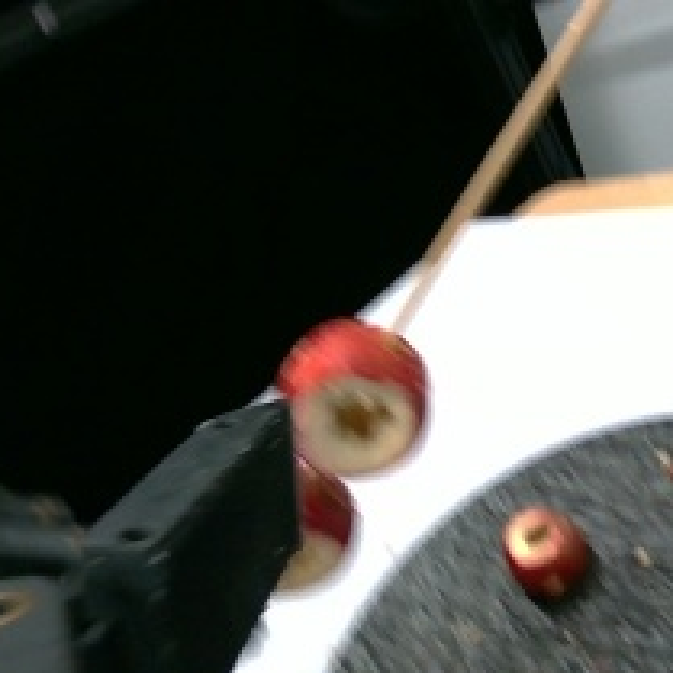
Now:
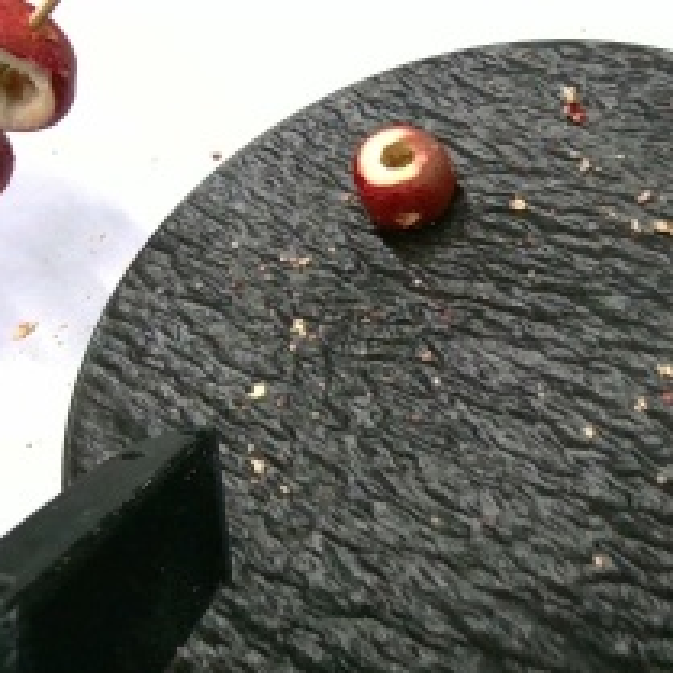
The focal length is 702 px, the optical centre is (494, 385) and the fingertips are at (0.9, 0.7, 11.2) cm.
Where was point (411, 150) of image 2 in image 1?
[544, 525]
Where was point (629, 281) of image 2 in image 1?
out of view
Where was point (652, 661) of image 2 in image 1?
out of view
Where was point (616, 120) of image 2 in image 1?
out of view
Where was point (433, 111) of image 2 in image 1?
[559, 490]
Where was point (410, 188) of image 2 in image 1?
[549, 557]
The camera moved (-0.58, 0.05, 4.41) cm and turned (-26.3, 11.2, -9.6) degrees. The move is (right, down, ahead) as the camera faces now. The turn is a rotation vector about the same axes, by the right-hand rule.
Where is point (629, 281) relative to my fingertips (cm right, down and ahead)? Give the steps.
Same point in image 1: out of view, so can't triangulate
Depth by eye: about 18.0 cm
Right of the camera = (x - centre x) * depth / focal length = (629 - 494) * 18.0 / 702 = 3.5 cm
Down from the camera = (y - centre y) * depth / focal length = (281 - 385) * 18.0 / 702 = -2.7 cm
Offset = (right, down, depth) - fingertips = (3.5, -2.7, 18.0) - (0.9, 0.7, 11.2) = (2.6, -3.4, 6.8) cm
If I closed now, would that point be between the fingertips? no
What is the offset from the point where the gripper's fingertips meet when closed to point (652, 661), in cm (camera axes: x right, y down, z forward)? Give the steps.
Same point in image 1: out of view, so can't triangulate
Depth by eye: about 12.6 cm
Right of the camera = (x - centre x) * depth / focal length = (652 - 494) * 12.6 / 702 = 2.8 cm
Down from the camera = (y - centre y) * depth / focal length = (661 - 385) * 12.6 / 702 = 5.0 cm
Offset = (right, down, depth) - fingertips = (2.8, 5.0, 12.6) - (0.9, 0.7, 11.2) = (1.9, 4.3, 1.4) cm
If I closed now, would that point be between the fingertips? no
